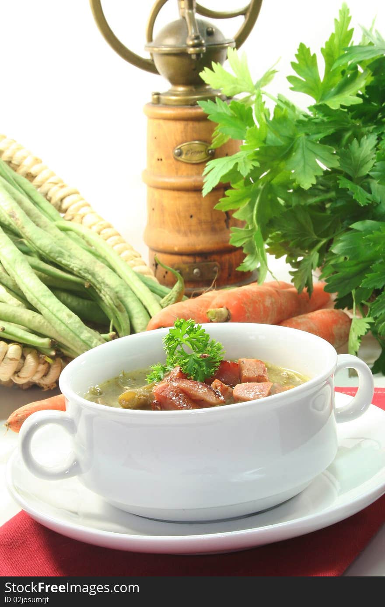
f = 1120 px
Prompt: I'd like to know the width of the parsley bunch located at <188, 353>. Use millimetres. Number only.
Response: 33

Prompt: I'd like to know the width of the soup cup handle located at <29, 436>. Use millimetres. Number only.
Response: 27

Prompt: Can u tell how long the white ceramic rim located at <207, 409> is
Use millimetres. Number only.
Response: 101

